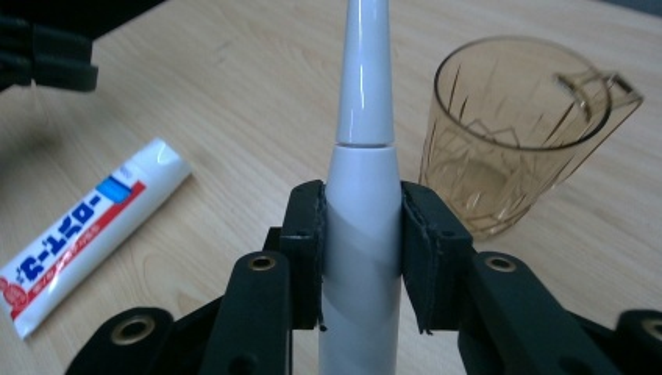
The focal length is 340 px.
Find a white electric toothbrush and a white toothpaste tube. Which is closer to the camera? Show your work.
White electric toothbrush: pixel (363, 157), depth ≈ 8.6 cm
White toothpaste tube: pixel (85, 235), depth ≈ 22.7 cm
Comparison: 8.6 < 22.7
Closer: white electric toothbrush
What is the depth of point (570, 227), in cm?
22.2
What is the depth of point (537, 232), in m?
0.22
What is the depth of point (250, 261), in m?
0.07
